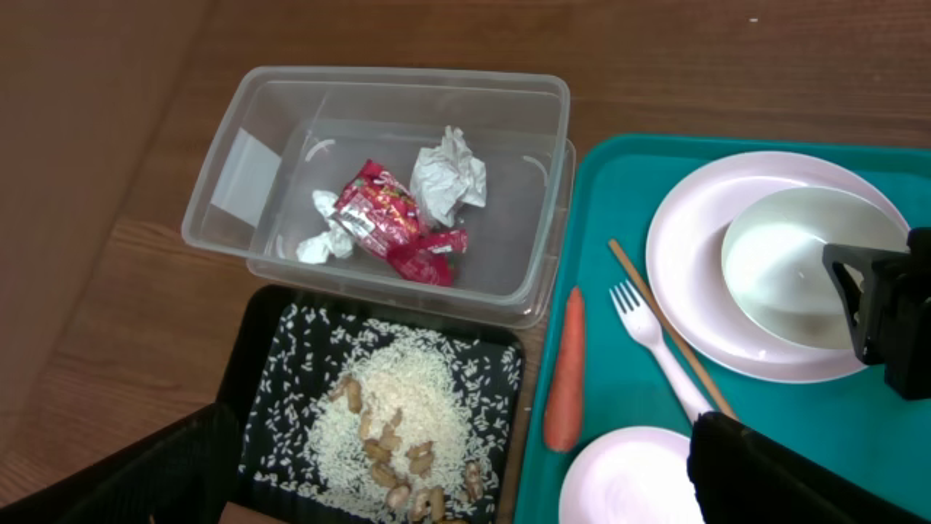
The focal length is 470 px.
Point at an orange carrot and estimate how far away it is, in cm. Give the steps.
Pixel: (568, 387)
Opposite edges: (562, 452), (569, 297)
Apparent size = √((569 - 562)² + (452 - 297)²) = 155 px
Actual size ≈ 12.1 cm
Distance = focal length · actual size / apparent size = 470 · 12.1 / 155 = 36.7 cm
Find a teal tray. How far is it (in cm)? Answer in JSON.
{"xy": [841, 421], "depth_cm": 33.4}
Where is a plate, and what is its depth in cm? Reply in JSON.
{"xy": [700, 208], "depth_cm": 39.8}
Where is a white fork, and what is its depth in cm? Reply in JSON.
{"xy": [637, 319], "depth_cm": 38.4}
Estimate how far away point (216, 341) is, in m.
0.49
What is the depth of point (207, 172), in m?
0.41
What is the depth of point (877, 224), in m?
0.34
